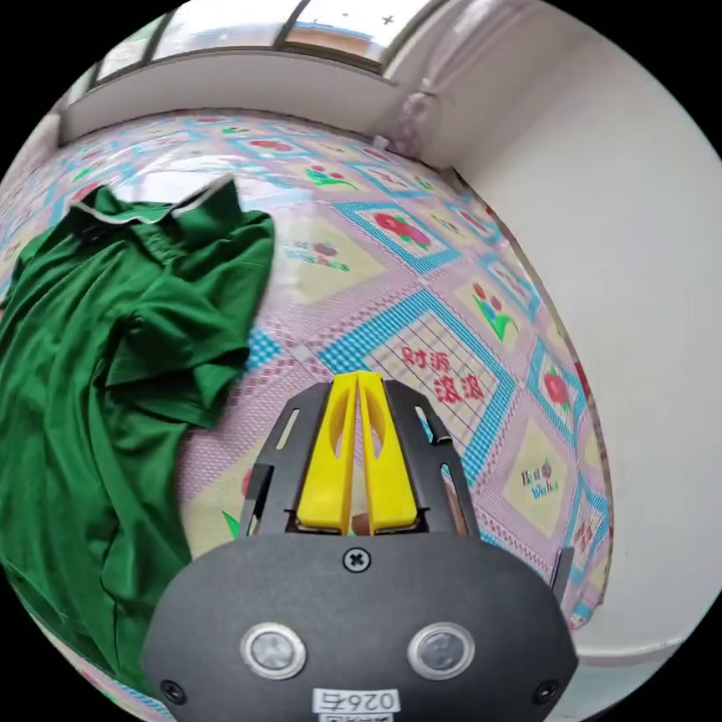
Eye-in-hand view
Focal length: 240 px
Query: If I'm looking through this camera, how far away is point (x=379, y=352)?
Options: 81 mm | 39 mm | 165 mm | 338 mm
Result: 338 mm
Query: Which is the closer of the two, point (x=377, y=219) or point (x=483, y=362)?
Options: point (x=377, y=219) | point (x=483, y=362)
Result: point (x=483, y=362)
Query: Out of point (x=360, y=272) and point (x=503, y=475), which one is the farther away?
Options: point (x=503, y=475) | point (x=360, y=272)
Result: point (x=360, y=272)
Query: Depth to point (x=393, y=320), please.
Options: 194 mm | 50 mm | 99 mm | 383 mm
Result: 383 mm
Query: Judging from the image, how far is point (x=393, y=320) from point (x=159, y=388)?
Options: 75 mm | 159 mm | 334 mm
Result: 334 mm
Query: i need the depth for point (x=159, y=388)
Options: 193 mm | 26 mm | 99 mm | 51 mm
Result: 193 mm
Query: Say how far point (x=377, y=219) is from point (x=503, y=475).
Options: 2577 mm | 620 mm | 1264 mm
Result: 620 mm
